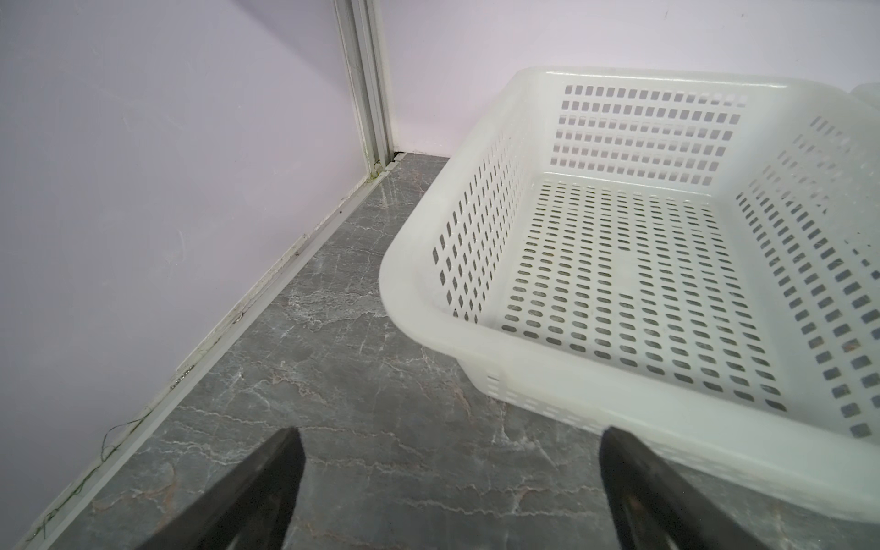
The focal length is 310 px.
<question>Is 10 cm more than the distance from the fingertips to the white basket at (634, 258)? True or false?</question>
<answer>false</answer>
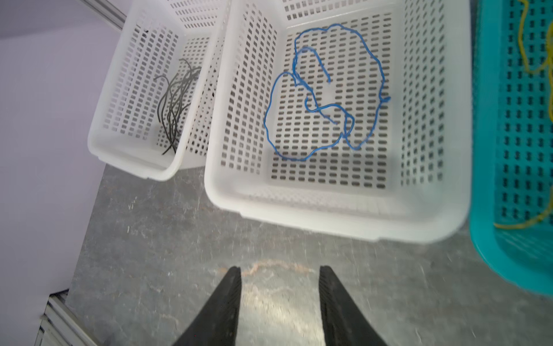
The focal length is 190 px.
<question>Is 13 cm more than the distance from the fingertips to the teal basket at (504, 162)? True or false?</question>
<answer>false</answer>
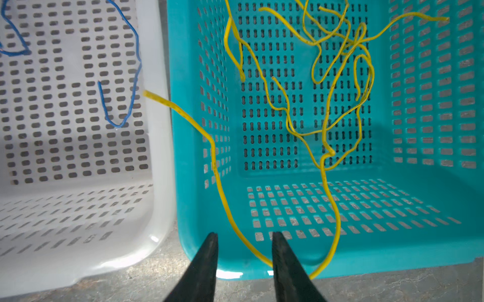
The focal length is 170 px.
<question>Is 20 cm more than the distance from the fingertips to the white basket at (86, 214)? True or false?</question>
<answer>true</answer>
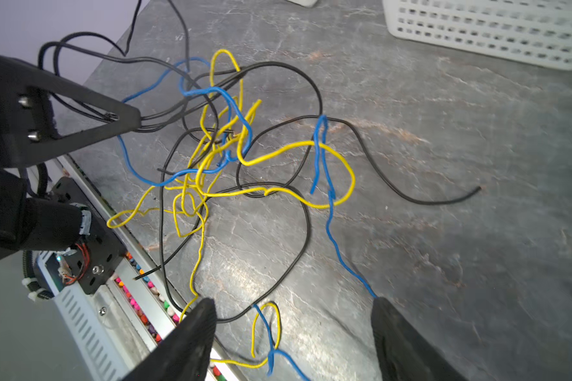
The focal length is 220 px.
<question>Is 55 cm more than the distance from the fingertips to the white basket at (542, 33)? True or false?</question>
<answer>true</answer>
